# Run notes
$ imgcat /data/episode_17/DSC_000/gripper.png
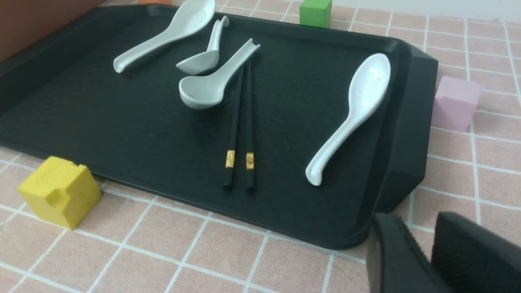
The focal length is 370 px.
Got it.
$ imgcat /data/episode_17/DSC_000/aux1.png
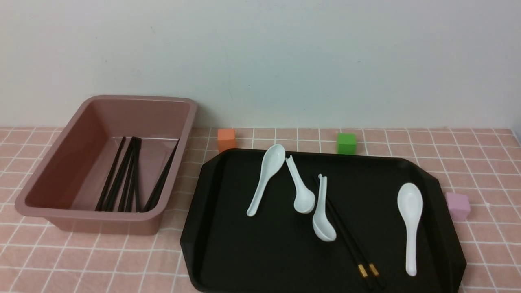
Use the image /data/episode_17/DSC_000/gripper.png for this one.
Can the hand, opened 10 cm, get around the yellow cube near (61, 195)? yes
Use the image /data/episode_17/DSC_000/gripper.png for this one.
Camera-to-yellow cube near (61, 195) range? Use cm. 26.6 cm
